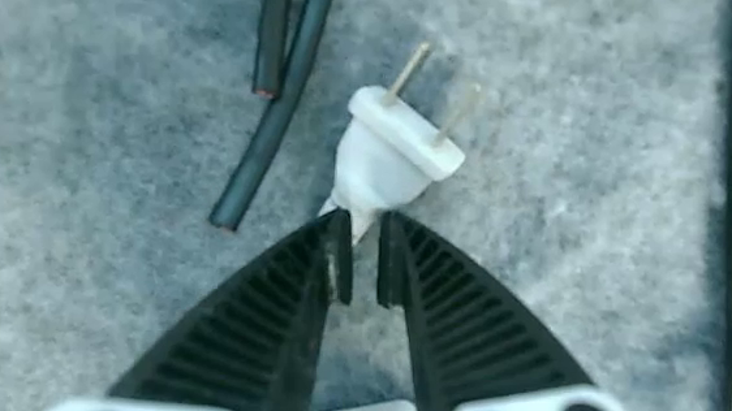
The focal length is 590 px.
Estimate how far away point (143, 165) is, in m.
0.160
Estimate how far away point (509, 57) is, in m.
0.137
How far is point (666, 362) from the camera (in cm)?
13.4
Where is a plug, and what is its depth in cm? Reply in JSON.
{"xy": [394, 154], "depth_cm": 13.6}
